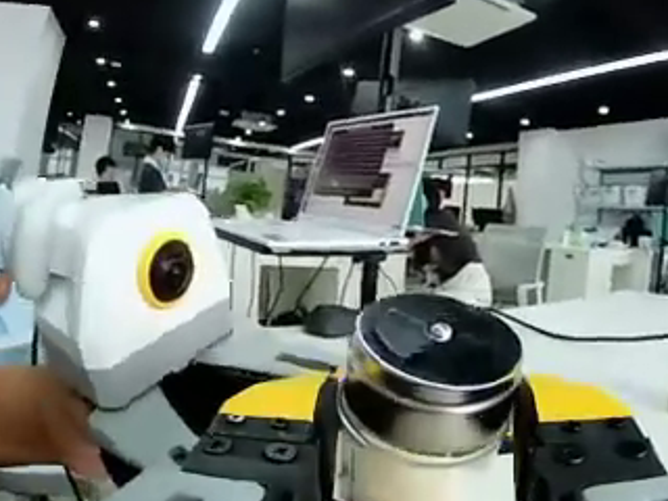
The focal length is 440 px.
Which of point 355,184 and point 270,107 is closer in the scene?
point 355,184

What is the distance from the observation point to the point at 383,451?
0.101 meters

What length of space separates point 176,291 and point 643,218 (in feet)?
18.611

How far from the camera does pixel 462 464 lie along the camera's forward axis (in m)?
0.098

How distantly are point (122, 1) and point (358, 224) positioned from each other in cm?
467.6

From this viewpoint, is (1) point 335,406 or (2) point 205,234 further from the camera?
(2) point 205,234

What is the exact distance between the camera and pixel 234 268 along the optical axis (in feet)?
6.510

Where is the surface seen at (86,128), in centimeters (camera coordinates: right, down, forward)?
(-402.7, -170.4, 603.6)

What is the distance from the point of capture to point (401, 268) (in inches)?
90.97

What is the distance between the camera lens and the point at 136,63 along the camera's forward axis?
5.680 metres

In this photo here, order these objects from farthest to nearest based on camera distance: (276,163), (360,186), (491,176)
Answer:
(276,163)
(491,176)
(360,186)

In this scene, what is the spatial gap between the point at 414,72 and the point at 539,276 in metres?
3.032

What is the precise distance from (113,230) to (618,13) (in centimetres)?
426.7

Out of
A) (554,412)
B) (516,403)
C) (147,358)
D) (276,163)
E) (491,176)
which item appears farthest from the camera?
(276,163)

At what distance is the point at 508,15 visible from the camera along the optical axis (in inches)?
108.86

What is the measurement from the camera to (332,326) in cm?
56.3

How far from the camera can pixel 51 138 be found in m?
5.303

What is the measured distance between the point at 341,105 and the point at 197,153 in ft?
7.146

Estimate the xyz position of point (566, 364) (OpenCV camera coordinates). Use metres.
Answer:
(0.263, 0.144, 0.455)

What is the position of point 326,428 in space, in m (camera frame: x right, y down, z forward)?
(-0.003, 0.042, 0.099)

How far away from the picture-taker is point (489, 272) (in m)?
2.468

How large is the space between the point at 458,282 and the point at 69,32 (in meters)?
5.637

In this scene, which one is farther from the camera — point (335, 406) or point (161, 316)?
point (161, 316)
